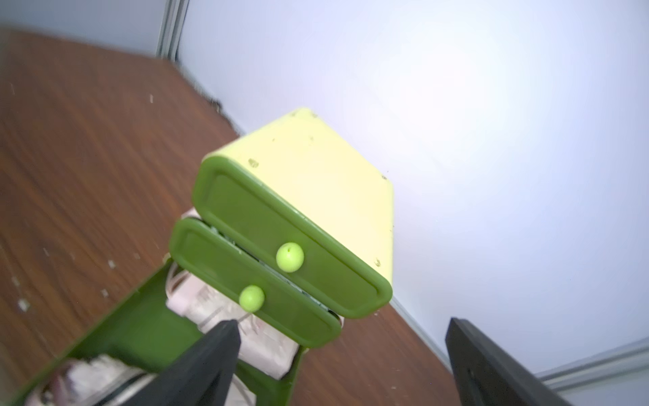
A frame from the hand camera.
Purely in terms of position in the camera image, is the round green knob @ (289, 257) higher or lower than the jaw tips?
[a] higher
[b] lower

a

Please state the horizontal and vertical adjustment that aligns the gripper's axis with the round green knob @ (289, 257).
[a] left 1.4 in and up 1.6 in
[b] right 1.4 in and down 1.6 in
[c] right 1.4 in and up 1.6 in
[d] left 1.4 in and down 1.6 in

d

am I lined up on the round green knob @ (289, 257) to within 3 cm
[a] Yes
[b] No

b

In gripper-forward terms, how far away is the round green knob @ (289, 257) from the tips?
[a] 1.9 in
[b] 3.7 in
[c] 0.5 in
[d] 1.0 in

b

